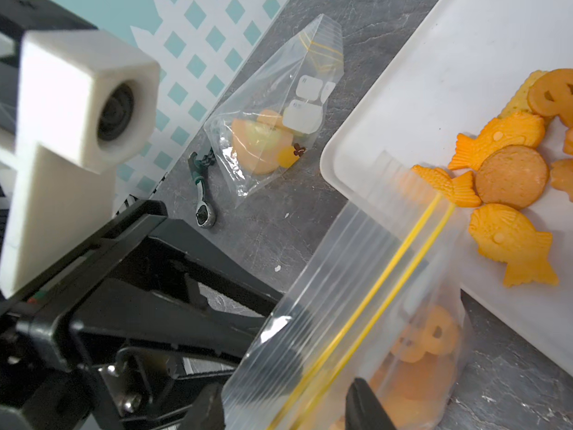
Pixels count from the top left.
The in-plane displacement between the gripper axis and the ziploc bag seen at 261,128 amounts to 2.3 cm left and 3.2 cm up.
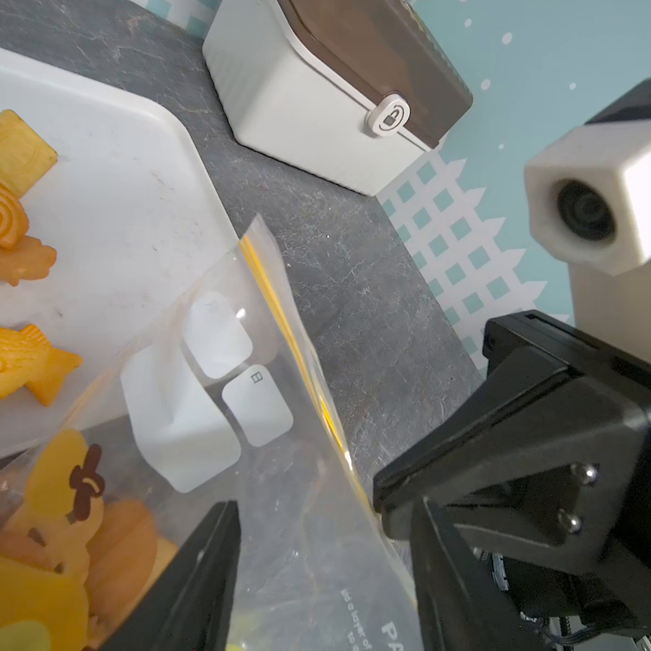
The in-plane displacement between the gripper axis and the brown lid amounts to 5.6 cm right and 15.8 cm up.
